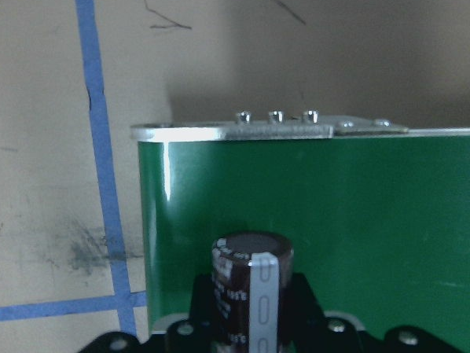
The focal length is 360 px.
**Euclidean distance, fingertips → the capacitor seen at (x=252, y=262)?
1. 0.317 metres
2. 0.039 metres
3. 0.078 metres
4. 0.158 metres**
2

